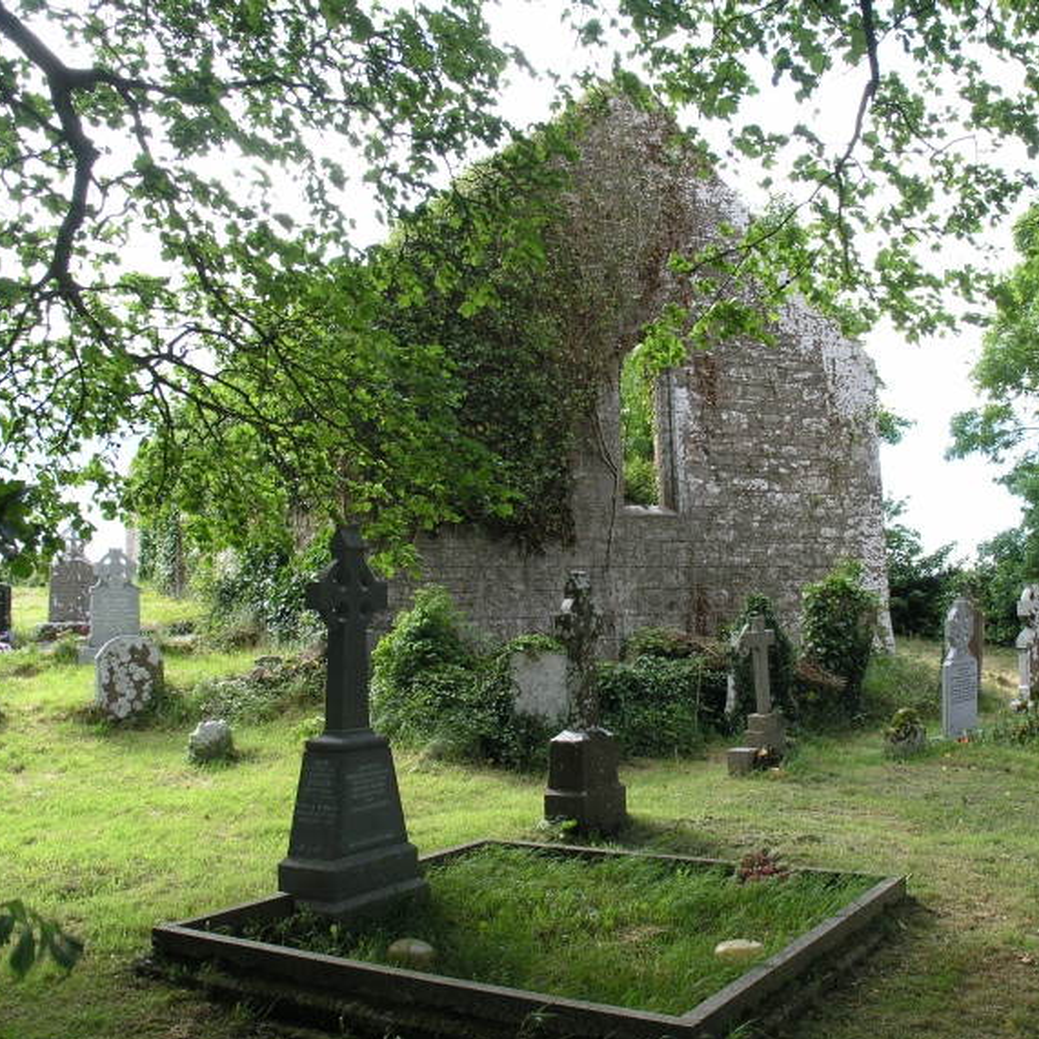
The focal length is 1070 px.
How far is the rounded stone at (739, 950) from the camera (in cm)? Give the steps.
Edges: (714, 950), (764, 950)
True size ≈ 21.2 cm
Size in the image = 764 − 714 = 50 px
Distance = focal length × true size / size in the image = 1070 × 21.2 / 50 = 453.7 cm
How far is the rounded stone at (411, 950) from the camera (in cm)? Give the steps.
Edges: (387, 949), (435, 954)
True size ≈ 20.6 cm
Size in the image = √((435 − 387)² + (954 − 949)²) = 48 px
Distance = focal length × true size / size in the image = 1070 × 20.6 / 48 = 459.2 cm
